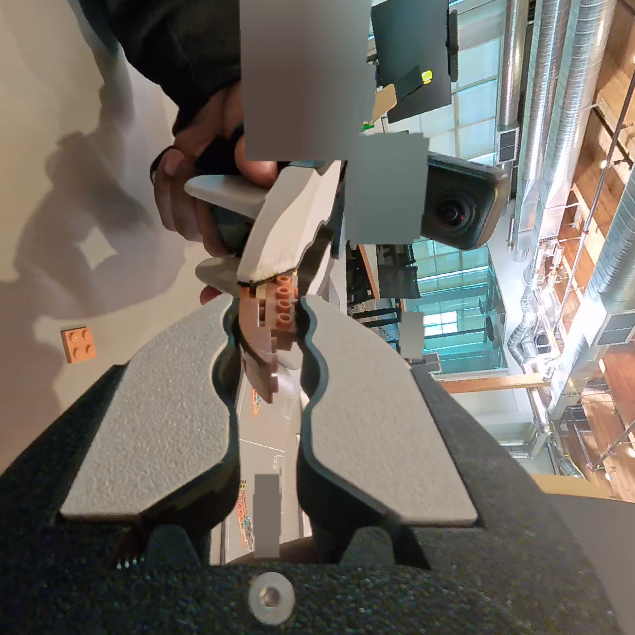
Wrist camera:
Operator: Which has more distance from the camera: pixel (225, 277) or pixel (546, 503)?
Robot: pixel (225, 277)
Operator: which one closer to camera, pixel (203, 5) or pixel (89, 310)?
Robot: pixel (89, 310)
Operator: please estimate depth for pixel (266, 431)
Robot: 37.3 centimetres
